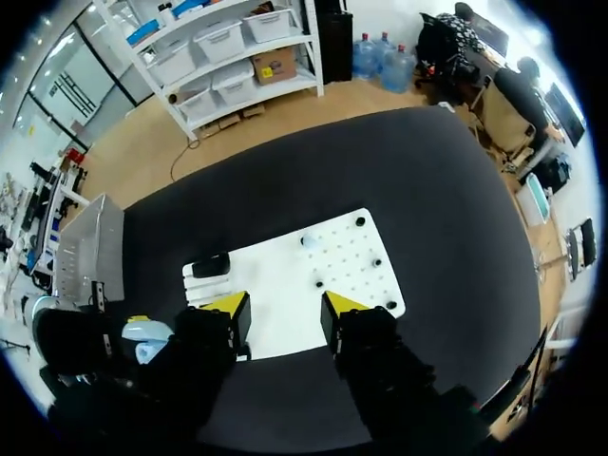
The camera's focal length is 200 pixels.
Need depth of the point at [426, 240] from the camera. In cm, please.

24.8 cm

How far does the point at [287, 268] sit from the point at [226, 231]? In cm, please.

11.5 cm

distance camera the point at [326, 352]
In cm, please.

21.8 cm

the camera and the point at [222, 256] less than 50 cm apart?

Yes

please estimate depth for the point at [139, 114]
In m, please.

2.032 m

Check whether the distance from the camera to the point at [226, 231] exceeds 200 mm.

Yes

